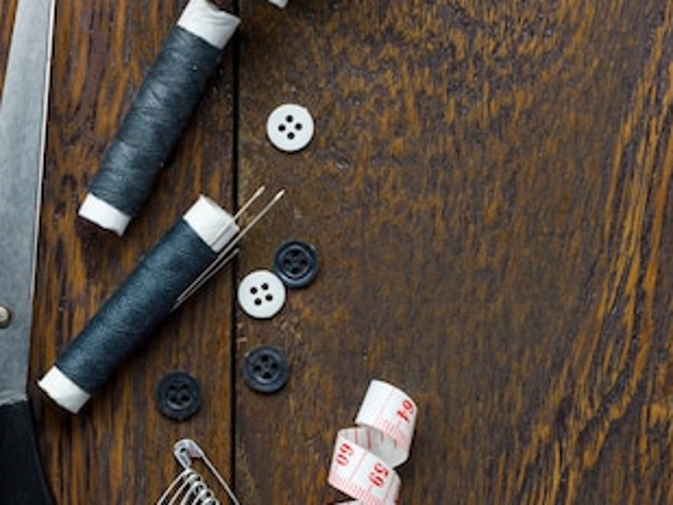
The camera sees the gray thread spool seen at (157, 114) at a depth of 68 centimeters.
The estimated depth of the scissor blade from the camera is 68 centimeters.
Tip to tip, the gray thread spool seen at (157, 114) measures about 6 centimeters.
